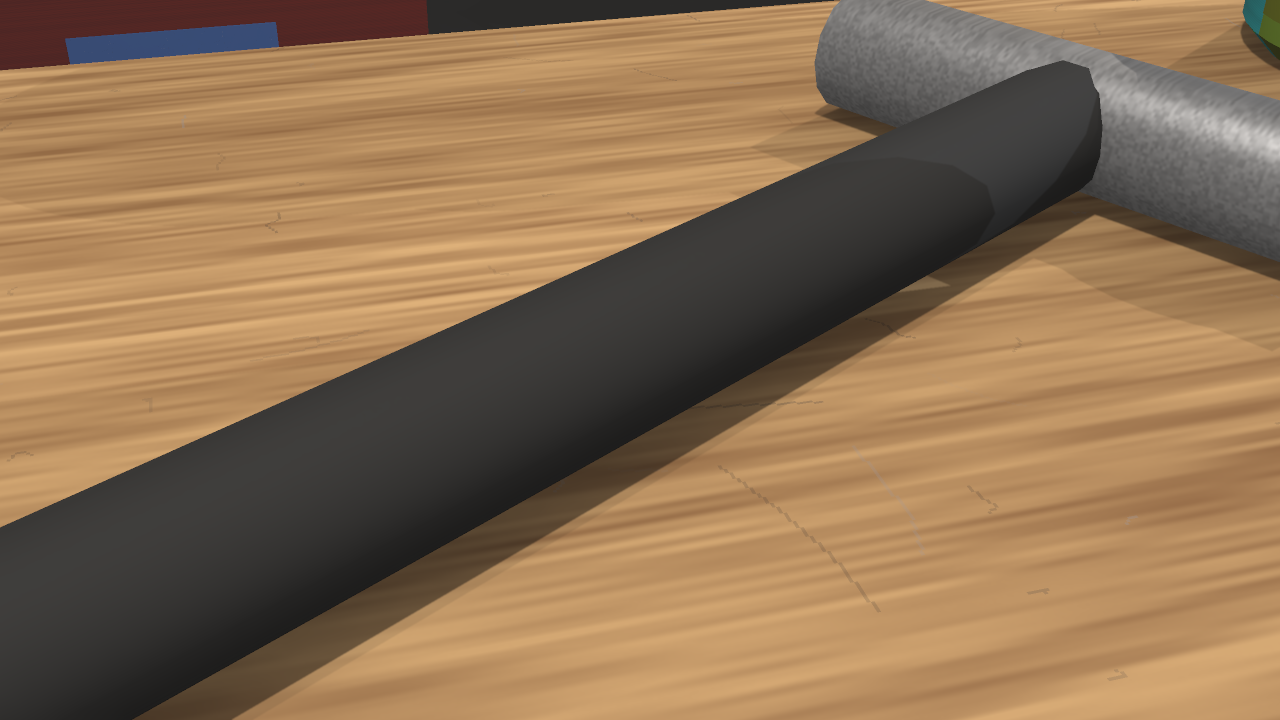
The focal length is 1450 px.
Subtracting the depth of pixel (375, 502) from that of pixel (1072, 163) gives 93 millimeters.
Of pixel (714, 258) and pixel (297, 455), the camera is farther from pixel (714, 258).
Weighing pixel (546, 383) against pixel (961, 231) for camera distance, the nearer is pixel (546, 383).
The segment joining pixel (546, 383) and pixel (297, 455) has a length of 34 millimeters.
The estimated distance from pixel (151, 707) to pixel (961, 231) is 147 millimeters.
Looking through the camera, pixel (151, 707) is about 159 millimeters away.
